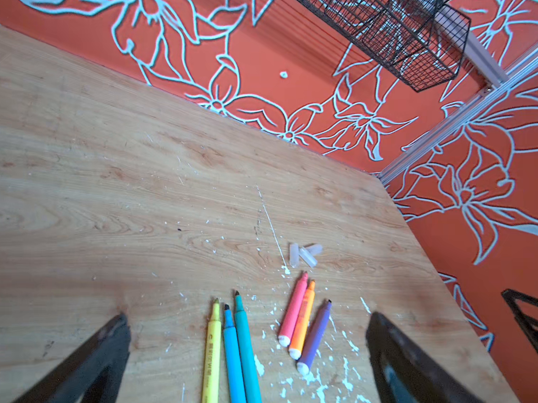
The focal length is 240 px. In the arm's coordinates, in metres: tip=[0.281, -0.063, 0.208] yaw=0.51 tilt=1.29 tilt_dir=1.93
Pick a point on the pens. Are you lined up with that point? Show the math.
Pens: at (234, 357)
Going straight down, the gripper lands at: (142, 396)
Offset right in the picture ≈ 0.089 m
Offset up in the picture ≈ 0.034 m
Picture right, in the arm's axes = (cos(yaw), sin(yaw)) = (cos(0.51), sin(0.51)) = (0.873, 0.488)
Picture up, in the arm's axes = (-sin(yaw), cos(yaw)) = (-0.488, 0.873)
Move = offset right × picture right + offset up × picture up = 0.089 × (0.873, 0.488) + 0.034 × (-0.488, 0.873) = (0.061, 0.073) m
Goal = tip + move = (0.281, -0.063) + (0.061, 0.073) = (0.342, 0.010) m
Distance to move = √(0.061² + 0.073²) = 0.095 m
Lined up (within 0.02 m)? 0.095 ≥ 0.02, so no
